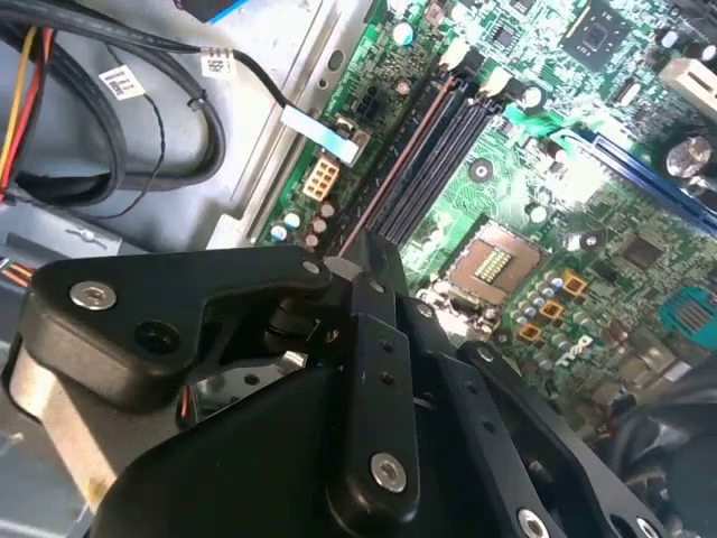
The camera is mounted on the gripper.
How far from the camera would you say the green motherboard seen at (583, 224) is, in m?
0.231 meters

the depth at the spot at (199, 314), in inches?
3.1 inches

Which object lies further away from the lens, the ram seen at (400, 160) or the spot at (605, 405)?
the spot at (605, 405)

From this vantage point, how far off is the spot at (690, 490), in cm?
19.5 centimeters

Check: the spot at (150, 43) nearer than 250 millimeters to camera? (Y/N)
Y

